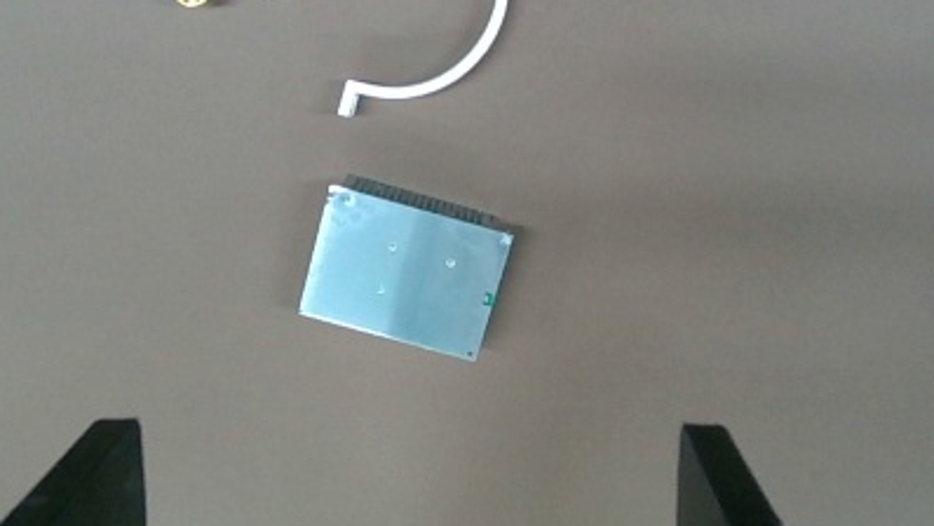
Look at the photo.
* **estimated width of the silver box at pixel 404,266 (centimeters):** 12.8
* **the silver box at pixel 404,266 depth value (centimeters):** 63.2
